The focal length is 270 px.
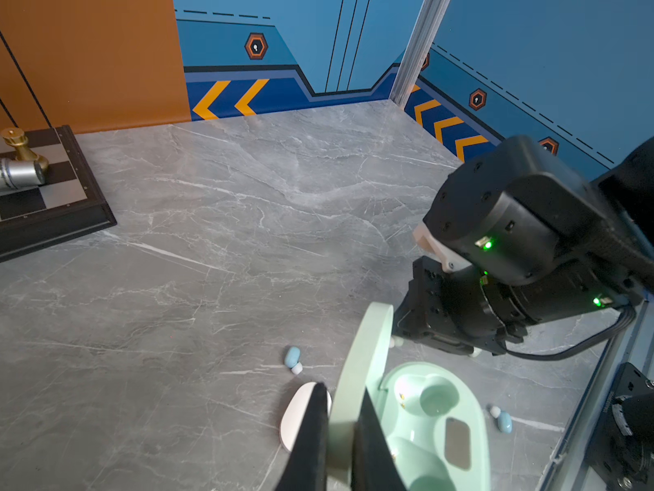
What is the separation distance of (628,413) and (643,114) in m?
0.470

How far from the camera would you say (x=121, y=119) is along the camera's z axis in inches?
19.24

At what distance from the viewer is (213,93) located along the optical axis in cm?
54.6

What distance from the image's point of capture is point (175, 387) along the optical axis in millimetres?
282

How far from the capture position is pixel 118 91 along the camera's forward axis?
460 mm

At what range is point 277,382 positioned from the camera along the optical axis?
30.3 cm

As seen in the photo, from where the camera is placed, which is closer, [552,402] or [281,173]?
[552,402]

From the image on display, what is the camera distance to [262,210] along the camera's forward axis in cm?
43.9

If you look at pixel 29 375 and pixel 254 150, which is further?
pixel 254 150

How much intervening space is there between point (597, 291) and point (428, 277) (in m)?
0.114

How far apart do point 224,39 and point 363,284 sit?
468mm

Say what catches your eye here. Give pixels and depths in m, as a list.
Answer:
- open mint charging case (480, 424): 0.102 m

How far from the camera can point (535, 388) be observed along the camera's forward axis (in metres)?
0.365

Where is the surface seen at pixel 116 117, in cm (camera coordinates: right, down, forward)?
(-35.5, -20.3, 48.3)

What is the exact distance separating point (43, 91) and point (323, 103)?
517 mm

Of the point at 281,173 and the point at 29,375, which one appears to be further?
the point at 281,173

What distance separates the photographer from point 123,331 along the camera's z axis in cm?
30.1

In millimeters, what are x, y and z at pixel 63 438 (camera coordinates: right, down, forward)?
(-220, 151, 246)
